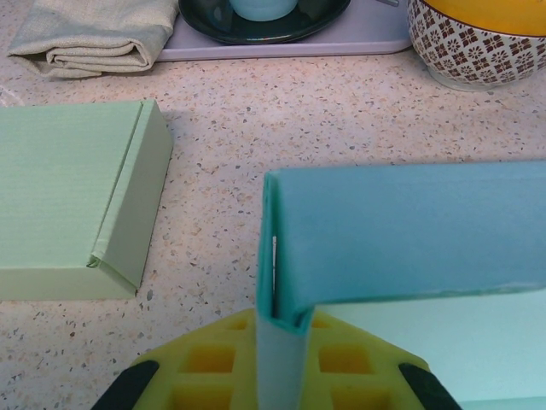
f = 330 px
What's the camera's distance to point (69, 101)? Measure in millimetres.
roughly 260 millimetres

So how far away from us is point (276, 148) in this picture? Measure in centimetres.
roughly 21.9 centimetres

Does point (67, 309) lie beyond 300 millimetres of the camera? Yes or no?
no

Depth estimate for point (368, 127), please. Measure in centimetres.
roughly 22.2 centimetres

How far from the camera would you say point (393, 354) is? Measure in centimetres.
roughly 6.5 centimetres

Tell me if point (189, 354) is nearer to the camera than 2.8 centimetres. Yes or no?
no

